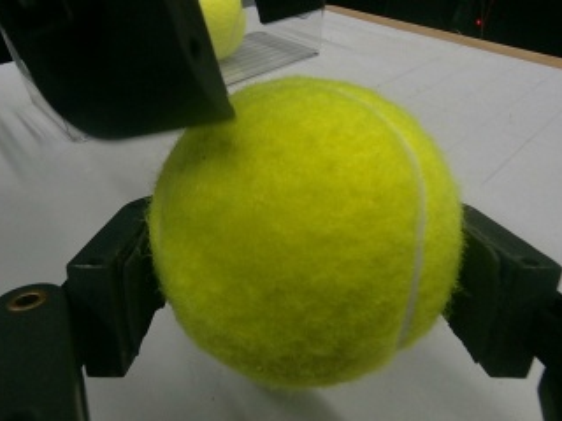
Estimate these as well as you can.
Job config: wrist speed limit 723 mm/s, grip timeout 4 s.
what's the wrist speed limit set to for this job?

The wrist speed limit is 723 mm/s.

Measure the straight-line distance from the yellow tennis ball at <304, 228> to the surface at <468, 372>. [cm] Roughly is fine. Return JSON.

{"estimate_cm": 12}

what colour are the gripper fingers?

They're black.

whether the surface at <51, 53> is farther from the viewer than the surface at <450, 360>
Return JSON.

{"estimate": false}

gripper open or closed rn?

Closed on an object

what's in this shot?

A close-up of a tennis ball at the gripper fingers, with another ball and a clear plastic container behind it on a tabletop.

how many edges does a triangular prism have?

A triangular prism has nine edges.

